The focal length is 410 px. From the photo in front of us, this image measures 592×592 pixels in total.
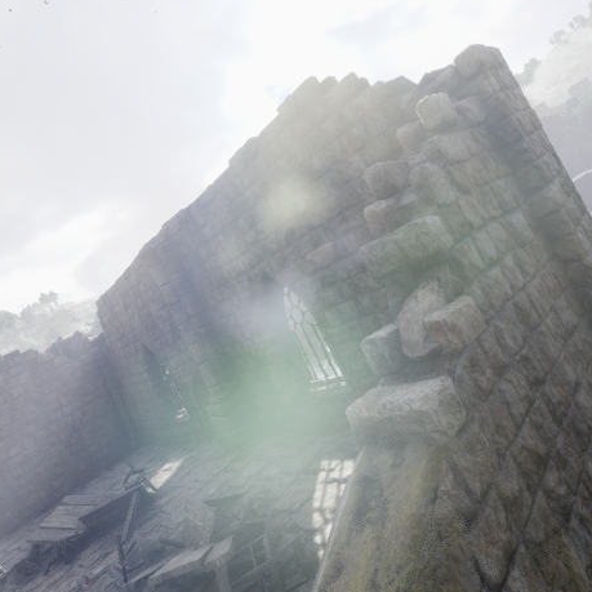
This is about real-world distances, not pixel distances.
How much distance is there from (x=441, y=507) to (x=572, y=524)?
69.4 inches

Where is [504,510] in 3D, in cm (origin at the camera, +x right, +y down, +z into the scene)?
(152, 154, 328)

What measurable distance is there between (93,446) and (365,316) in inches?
638

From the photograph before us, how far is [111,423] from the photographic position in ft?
65.1

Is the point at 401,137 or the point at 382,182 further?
the point at 401,137

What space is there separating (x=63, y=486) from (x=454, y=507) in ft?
64.9

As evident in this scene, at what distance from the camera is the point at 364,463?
327 centimetres

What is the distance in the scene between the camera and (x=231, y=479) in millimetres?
10701

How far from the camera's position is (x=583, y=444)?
4501 mm

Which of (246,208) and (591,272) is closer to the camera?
(591,272)

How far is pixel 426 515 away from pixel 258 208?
773 centimetres

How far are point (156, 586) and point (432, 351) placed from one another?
6881 mm

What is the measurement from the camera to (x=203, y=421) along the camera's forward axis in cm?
1521

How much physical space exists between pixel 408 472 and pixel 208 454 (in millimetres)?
11732

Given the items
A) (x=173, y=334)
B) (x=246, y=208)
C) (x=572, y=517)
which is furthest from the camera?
(x=173, y=334)

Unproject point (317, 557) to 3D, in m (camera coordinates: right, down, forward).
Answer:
(0.29, 3.66, 6.33)

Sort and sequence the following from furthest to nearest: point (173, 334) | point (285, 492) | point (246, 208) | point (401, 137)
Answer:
1. point (173, 334)
2. point (246, 208)
3. point (285, 492)
4. point (401, 137)

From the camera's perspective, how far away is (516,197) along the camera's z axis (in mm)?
5497

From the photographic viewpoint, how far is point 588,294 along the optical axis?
5717 mm

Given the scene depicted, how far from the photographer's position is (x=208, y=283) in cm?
1204

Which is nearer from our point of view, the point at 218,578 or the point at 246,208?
the point at 218,578

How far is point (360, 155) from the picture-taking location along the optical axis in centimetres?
740

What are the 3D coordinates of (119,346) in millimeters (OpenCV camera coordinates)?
(-7734, 2100, 18113)
